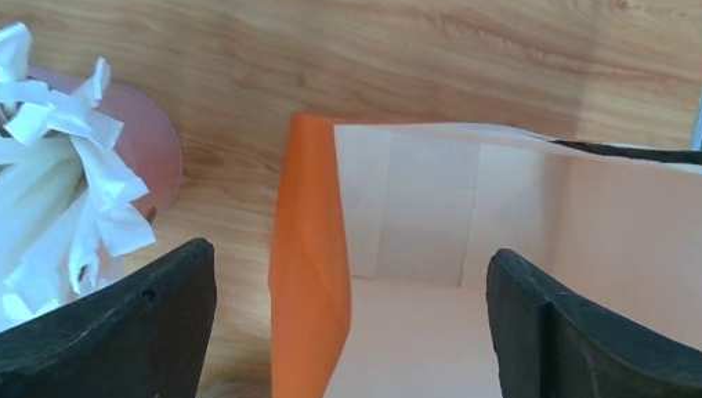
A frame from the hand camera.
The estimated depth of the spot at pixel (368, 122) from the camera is 40.8 centimetres.
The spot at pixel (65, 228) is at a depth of 19.8 centimetres.
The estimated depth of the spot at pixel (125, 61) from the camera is 38.9 centimetres.
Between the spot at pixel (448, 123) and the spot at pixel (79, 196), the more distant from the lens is the spot at pixel (448, 123).
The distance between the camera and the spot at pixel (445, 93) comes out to 42.0 centimetres.
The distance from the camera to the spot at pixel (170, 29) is 39.0 centimetres.
